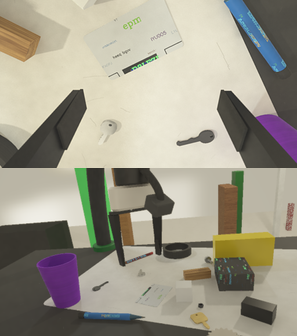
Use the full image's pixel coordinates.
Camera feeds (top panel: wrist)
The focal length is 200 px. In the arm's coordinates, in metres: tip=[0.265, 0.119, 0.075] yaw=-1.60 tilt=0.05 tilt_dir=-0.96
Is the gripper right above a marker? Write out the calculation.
Marker: pixel (258, 37)
Spot straight below the gripper: (148, 55)
Offset right in the picture ≈ 0.104 m
Offset up in the picture ≈ 0.020 m
Picture right, in the arm's axes = (cos(yaw), sin(yaw)) = (cos(-1.60), sin(-1.60)) = (-0.029, -1.000)
Picture up, in the arm's axes = (-sin(yaw), cos(yaw)) = (1.000, -0.029)
Move = offset right × picture right + offset up × picture up = 0.104 × (-0.029, -1.000) + 0.020 × (1.000, -0.029) = (0.017, -0.105) m
Target = tip + move = (0.265, 0.119) + (0.017, -0.105) = (0.282, 0.014) m
Distance to move = √(0.017² + (-0.105)²) = 0.106 m
Lined up (within 0.02 m)? 0.106 ≥ 0.02, so no
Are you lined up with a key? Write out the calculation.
Key: pixel (107, 130)
Spot straight below the gripper: (148, 55)
Offset right in the picture ≈ -0.051 m
Offset up in the picture ≈ -0.096 m
Picture right, in the arm's axes = (cos(yaw), sin(yaw)) = (cos(-1.60), sin(-1.60)) = (-0.029, -1.000)
Picture up, in the arm's axes = (-sin(yaw), cos(yaw)) = (1.000, -0.029)
Move = offset right × picture right + offset up × picture up = -0.051 × (-0.029, -1.000) + (-0.096) × (1.000, -0.029) = (-0.095, 0.054) m
Target = tip + move = (0.265, 0.119) + (-0.095, 0.054) = (0.170, 0.173) m
Distance to move = √((-0.095)² + 0.054²) = 0.109 m
Lined up (within 0.02 m)? 0.109 ≥ 0.02, so no
